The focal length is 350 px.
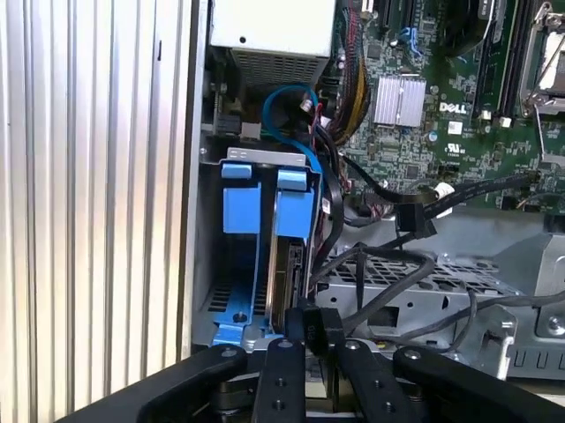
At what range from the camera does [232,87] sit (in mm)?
216

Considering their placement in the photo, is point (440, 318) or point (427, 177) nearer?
point (440, 318)

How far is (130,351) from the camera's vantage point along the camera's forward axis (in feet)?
1.225

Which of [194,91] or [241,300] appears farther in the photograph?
[241,300]

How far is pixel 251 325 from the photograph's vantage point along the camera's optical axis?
9.39 inches

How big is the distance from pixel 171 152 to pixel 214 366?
27.5cm

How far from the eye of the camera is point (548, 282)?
0.272m

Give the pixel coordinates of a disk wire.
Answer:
(328, 324)

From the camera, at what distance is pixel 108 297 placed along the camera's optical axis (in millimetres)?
363

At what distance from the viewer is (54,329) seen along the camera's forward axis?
366 mm

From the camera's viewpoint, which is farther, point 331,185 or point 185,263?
point 331,185

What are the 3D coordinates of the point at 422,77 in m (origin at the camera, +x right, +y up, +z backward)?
(0.129, 0.128, -0.321)

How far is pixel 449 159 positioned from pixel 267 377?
306mm

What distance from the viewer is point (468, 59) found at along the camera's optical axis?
1.046 feet

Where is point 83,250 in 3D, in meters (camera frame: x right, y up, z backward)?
(-0.205, -0.036, -0.355)

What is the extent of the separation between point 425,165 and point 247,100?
0.600ft

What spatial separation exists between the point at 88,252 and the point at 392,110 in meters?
0.330

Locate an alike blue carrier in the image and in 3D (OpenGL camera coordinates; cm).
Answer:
[241,207], at (-2.4, 0.4, -19.9)

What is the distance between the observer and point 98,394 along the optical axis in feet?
1.242
